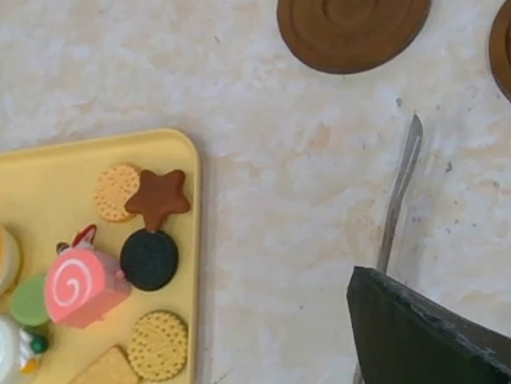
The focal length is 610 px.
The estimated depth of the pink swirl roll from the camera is 44 cm.
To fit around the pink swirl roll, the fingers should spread 6 cm.
